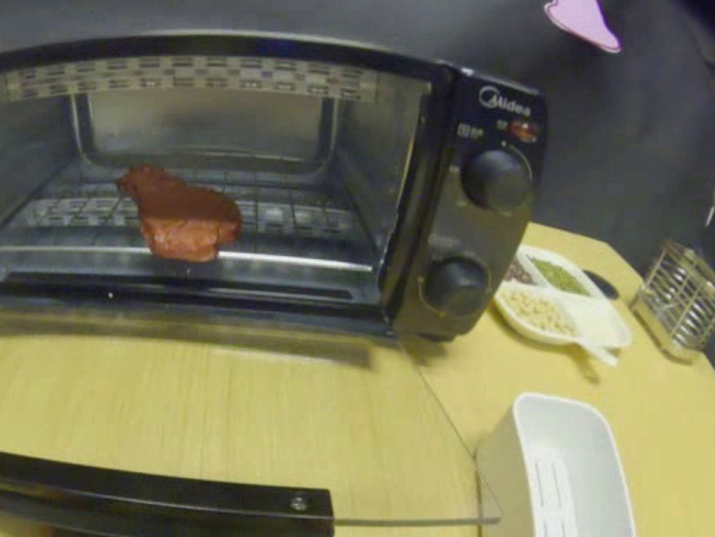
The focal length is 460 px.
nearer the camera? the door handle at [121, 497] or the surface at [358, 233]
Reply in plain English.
The door handle at [121, 497] is the nearer one.
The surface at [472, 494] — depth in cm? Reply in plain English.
It's 20.8cm away.
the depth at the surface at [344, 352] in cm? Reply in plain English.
29.1cm or so.
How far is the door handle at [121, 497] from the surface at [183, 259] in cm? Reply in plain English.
They're about 19.4cm apart.
